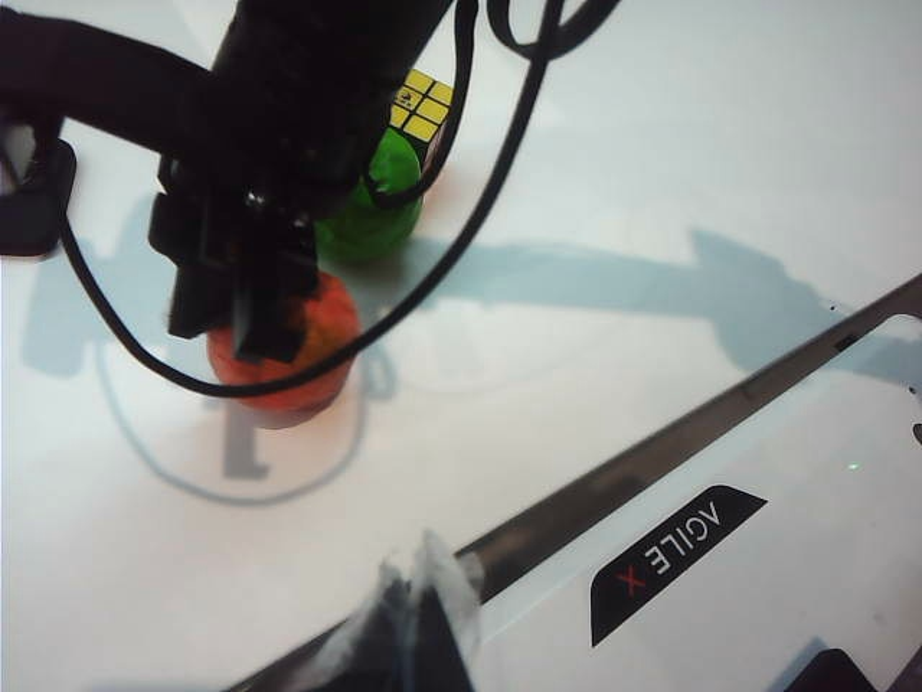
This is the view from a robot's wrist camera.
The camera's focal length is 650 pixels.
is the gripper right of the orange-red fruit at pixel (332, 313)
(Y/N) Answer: Y
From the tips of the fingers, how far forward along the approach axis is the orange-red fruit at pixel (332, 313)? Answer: around 18.8 centimetres
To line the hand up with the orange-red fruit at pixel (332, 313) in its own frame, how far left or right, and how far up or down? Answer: left by 5.3 centimetres; down by 4.4 centimetres
